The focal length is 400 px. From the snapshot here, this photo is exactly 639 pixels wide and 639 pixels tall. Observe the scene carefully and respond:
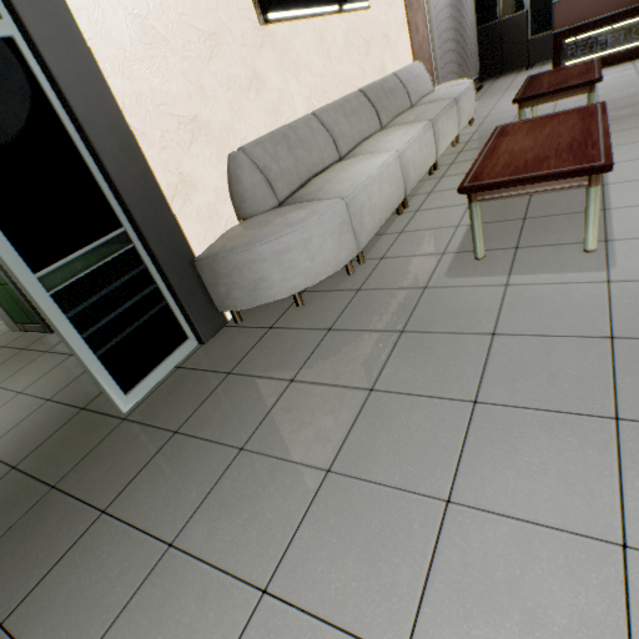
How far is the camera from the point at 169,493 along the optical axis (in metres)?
1.84

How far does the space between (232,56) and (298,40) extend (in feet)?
3.61

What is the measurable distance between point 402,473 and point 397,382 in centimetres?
54

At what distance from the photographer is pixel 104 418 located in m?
2.56

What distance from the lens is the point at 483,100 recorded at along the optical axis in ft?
26.8

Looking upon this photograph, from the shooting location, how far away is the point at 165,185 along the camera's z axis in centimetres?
274

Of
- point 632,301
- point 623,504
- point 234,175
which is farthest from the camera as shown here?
point 234,175

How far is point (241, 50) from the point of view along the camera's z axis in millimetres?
3344

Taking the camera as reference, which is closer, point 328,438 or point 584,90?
point 328,438

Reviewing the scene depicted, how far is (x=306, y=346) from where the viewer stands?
2546mm

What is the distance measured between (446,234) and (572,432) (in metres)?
2.17

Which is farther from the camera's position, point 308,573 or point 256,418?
point 256,418

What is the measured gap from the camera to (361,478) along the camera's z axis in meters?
1.59

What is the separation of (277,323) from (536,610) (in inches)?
86.4

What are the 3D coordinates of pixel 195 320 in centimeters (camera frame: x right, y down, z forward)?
(-91, 1, 291)

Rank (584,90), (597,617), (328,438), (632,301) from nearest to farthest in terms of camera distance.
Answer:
(597,617) → (328,438) → (632,301) → (584,90)

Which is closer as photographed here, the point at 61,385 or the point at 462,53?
the point at 61,385

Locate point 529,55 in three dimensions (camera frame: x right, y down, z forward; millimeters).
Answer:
(4887, -6122, 9531)

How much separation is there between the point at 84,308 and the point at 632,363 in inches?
110

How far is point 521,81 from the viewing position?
868cm

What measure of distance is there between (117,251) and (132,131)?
0.74 m

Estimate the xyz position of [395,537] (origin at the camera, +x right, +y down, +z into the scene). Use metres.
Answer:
(0.26, 0.75, 1.35)

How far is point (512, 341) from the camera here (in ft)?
6.57
